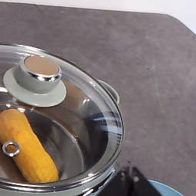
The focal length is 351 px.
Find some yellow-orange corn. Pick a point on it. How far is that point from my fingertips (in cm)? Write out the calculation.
Where the fingertips would meet: at (128, 179), depth ~ 13.3 cm
Yellow-orange corn: at (26, 146), depth ~ 43.1 cm
Ahead = object depth - fingertip depth = 43.1 - 13.3 = 29.8 cm
Right of the fingertips ~ -12.5 cm
Down from the fingertips ~ 2.1 cm
Distance = sqrt(ahead**2 + right**2 + down**2) = sqrt(29.8**2 + (-12.5)**2 + 2.1**2) = 32.4 cm
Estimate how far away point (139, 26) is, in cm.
105.7
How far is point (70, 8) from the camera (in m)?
0.964
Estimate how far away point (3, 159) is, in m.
0.481
